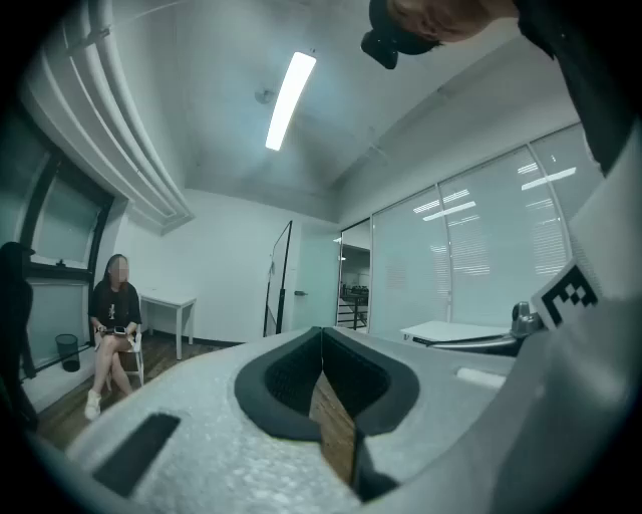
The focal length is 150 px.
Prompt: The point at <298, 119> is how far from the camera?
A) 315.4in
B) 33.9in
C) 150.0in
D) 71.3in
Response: D

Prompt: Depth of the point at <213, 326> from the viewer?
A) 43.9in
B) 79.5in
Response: B

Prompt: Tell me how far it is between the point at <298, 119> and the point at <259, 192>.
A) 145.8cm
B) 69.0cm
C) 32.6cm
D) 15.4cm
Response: A

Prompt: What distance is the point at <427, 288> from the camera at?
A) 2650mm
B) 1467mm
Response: B

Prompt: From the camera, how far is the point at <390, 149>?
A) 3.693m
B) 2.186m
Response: B

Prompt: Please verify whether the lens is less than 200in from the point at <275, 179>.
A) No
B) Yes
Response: B

